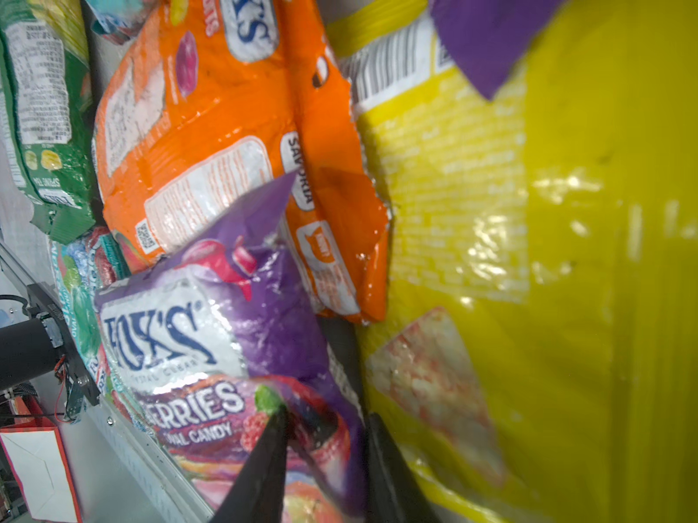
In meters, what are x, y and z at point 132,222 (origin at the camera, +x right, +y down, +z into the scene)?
(-0.090, -0.016, 0.116)

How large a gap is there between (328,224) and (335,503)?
7.2cm

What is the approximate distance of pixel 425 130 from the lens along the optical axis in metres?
0.07

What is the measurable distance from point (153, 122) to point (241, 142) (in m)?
0.04

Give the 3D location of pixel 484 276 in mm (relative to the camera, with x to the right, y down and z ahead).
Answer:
(28, 3, 63)

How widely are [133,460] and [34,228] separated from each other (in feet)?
0.90

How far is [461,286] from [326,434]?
49 millimetres

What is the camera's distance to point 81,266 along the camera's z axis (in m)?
0.17

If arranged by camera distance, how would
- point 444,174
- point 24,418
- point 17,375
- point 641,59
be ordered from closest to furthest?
1. point 641,59
2. point 444,174
3. point 17,375
4. point 24,418

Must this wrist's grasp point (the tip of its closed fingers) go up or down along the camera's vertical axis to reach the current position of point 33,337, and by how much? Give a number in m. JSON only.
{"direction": "down", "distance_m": 0.029}

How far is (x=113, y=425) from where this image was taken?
0.29 metres

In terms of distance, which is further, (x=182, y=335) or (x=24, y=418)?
(x=24, y=418)

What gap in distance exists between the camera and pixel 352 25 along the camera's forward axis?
8.5 cm

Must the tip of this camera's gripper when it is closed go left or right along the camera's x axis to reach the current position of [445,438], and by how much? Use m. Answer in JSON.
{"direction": "right", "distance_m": 0.035}

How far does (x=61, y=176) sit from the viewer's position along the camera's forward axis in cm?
16.5

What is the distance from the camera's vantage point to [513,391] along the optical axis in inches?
2.58

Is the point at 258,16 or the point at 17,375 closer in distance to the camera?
the point at 258,16

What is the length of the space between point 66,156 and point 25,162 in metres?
0.05

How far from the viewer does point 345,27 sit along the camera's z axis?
0.283 ft

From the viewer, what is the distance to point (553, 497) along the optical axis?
66 millimetres

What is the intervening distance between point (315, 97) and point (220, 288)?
0.06m

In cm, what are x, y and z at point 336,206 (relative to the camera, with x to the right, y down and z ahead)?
(-0.4, -1.5, 8.4)

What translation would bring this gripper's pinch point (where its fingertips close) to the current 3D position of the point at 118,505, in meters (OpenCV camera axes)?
(-0.293, 0.249, 0.265)

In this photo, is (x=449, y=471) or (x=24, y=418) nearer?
(x=449, y=471)

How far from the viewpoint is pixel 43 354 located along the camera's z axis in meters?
0.31

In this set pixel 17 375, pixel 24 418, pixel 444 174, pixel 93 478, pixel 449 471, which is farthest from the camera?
pixel 24 418

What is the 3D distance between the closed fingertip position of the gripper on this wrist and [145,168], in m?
0.11
